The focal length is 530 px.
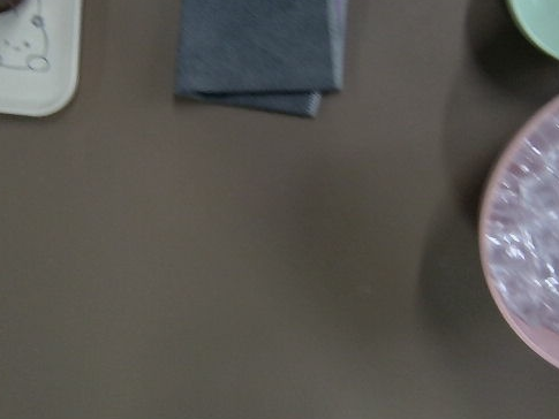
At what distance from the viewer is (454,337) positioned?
1.408 ft

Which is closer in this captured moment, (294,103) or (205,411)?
(294,103)

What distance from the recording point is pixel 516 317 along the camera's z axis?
34.0 centimetres

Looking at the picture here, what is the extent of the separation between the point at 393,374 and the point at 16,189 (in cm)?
34.9

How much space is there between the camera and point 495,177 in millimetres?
323

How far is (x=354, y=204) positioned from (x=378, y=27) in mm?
136

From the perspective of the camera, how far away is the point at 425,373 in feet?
1.433

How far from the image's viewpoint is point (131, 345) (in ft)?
1.515

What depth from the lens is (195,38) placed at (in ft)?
1.310

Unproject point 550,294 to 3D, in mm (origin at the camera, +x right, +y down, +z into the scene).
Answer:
(180, 56, 354)

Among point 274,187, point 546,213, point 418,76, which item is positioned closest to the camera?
point 546,213

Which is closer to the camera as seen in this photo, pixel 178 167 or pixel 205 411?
pixel 178 167

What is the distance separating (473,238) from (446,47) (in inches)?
5.81

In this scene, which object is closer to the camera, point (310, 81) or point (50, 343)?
point (310, 81)

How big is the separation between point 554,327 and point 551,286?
0.089 feet

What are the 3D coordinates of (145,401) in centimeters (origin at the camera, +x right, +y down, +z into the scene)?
(-11.6, 16.6, 46.9)

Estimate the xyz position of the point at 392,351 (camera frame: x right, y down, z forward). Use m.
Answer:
(0.092, 0.116, 0.437)

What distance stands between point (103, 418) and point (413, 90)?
383 millimetres

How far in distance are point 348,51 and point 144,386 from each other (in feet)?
1.076

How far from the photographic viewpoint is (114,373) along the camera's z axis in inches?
18.43

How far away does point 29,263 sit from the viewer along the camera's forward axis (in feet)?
1.509

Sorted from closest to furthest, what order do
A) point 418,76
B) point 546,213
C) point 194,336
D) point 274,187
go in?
point 546,213 < point 418,76 < point 274,187 < point 194,336

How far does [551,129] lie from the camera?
1.081ft
